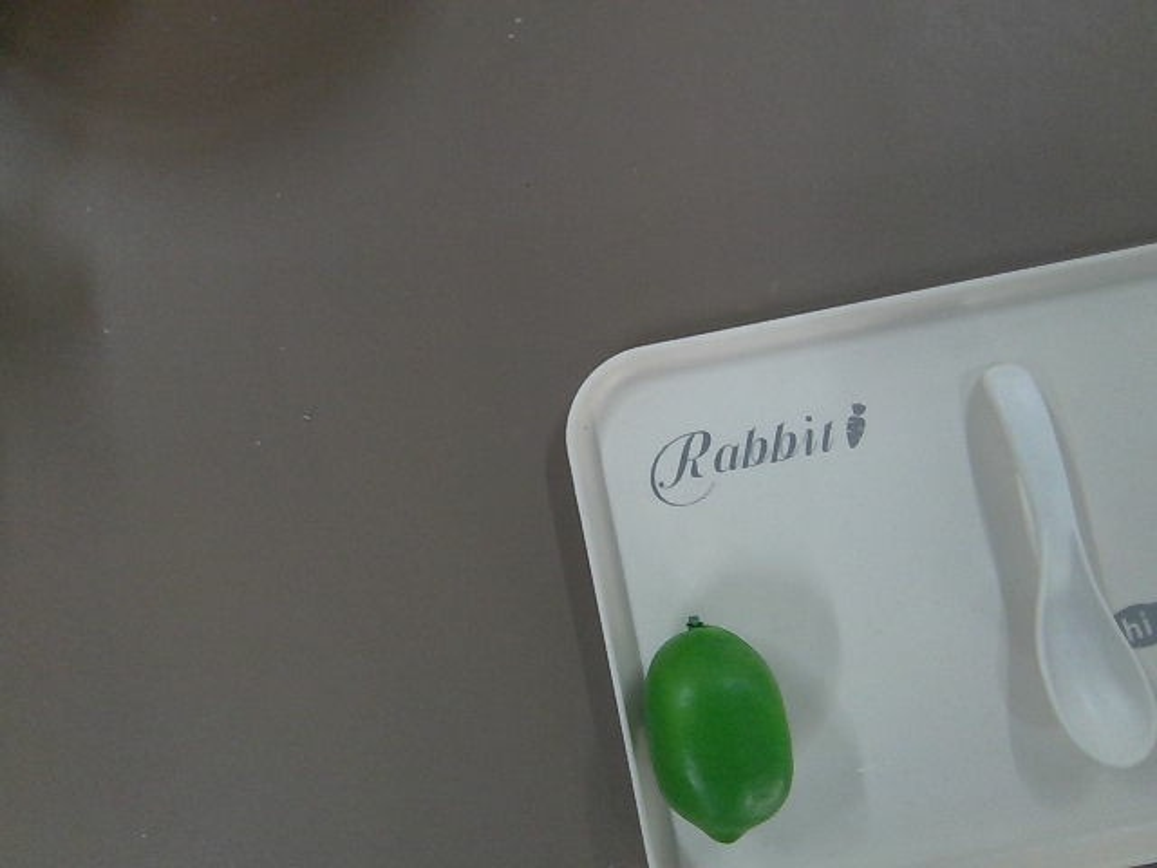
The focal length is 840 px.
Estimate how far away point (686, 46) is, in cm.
34.4
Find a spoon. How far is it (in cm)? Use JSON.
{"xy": [1098, 688], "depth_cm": 30.4}
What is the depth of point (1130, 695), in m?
0.30
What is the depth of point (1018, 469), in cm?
32.2
